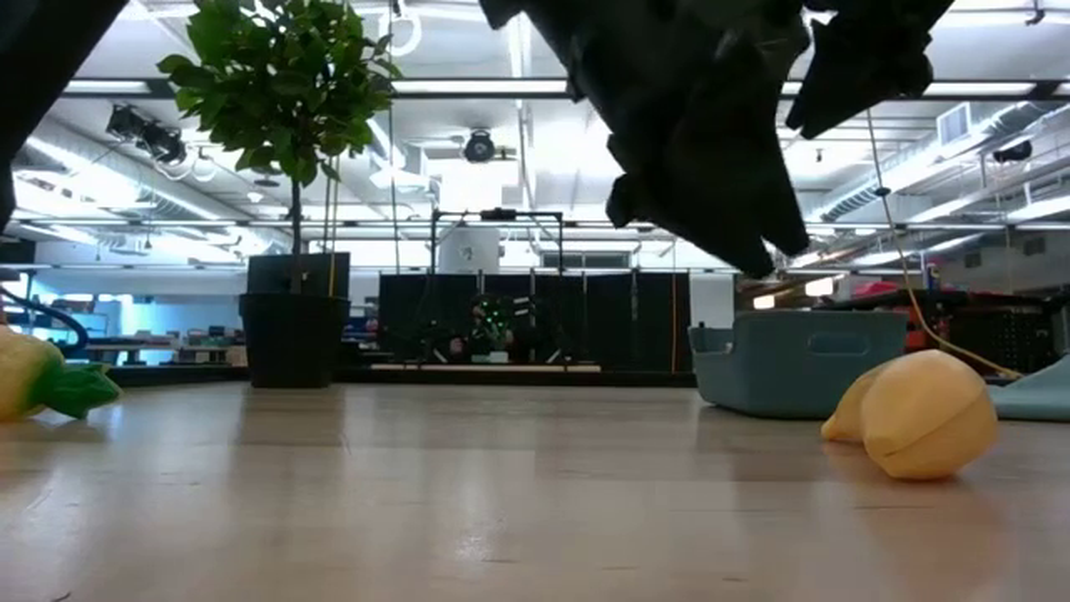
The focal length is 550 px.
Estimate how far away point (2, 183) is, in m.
0.385
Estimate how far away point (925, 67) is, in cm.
45.0
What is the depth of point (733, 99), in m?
0.222
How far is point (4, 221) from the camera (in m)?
0.391
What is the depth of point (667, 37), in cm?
19.5
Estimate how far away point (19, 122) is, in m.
0.372
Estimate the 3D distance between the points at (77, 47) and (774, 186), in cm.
45.3
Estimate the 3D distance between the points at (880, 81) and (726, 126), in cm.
30.0
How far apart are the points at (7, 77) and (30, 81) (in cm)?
1.2
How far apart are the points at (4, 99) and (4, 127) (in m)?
0.021
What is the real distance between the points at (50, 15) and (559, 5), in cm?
33.2
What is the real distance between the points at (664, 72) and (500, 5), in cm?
14.1
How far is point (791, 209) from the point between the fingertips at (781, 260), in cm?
3.0
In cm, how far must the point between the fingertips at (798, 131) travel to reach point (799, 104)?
3.2
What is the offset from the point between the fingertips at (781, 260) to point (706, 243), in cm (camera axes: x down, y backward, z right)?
-1.1, -2.3, -2.9
